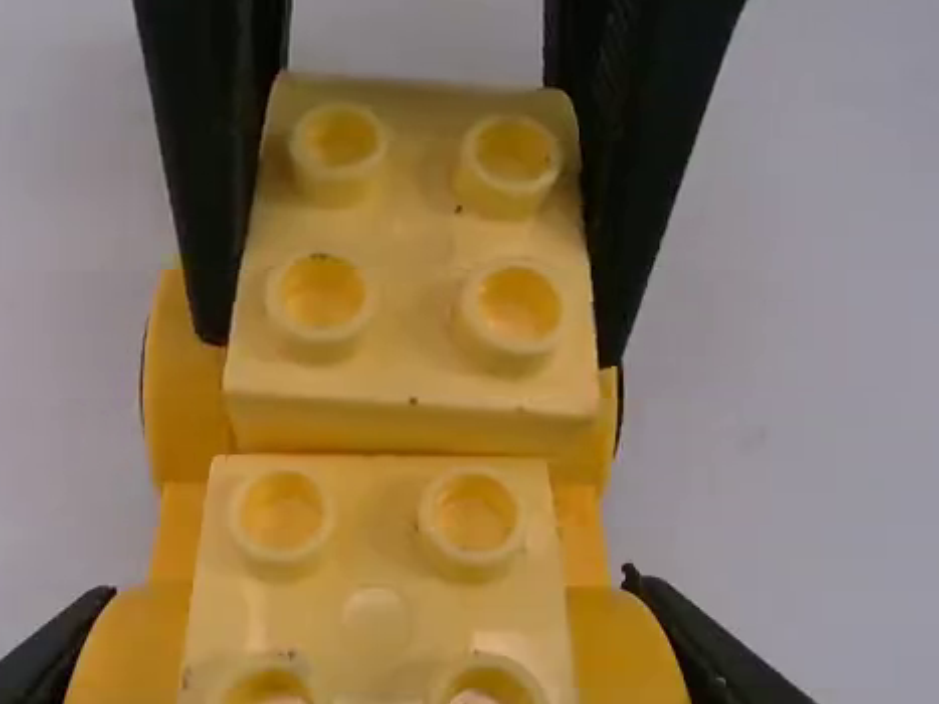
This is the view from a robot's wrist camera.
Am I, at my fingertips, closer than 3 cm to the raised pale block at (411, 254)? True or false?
false
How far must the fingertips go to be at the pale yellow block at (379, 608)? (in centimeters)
The gap is 3.5 cm.
